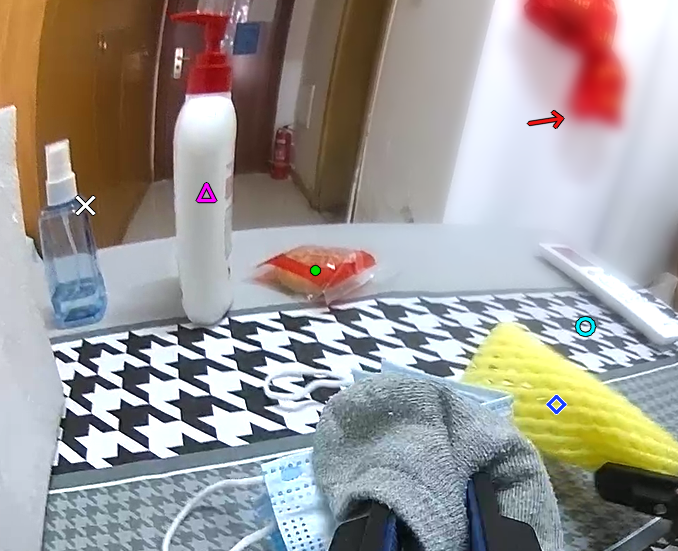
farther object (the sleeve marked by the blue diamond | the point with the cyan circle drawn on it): The point with the cyan circle drawn on it.
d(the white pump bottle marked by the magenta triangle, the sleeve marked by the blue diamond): 22 cm.
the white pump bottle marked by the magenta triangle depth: 25 cm.
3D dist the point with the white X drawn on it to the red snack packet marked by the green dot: 18 cm.
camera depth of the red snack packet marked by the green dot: 32 cm.
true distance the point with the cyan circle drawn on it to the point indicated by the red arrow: 126 cm.
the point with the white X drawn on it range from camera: 27 cm.
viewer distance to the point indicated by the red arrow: 130 cm.
